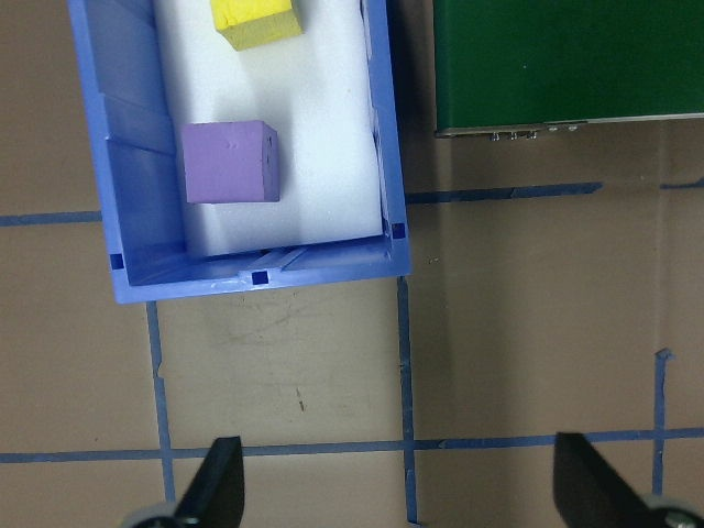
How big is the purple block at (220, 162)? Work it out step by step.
Physical size ≈ 7.2 cm
Edges: (185, 164), (277, 160)
Apparent size = √((277 - 185)² + (164 - 160)²) = 92 px
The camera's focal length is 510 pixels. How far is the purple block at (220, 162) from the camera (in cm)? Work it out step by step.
Depth = focal length × physical size / apparent size = 510 × 7.2 / 92 = 39.9 cm
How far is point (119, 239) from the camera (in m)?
0.342
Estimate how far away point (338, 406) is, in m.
0.496
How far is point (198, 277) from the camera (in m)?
0.360
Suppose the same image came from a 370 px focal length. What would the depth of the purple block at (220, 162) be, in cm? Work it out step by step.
Depth = focal length × physical size / apparent size = 370 × 7.2 / 92 = 29.0 cm
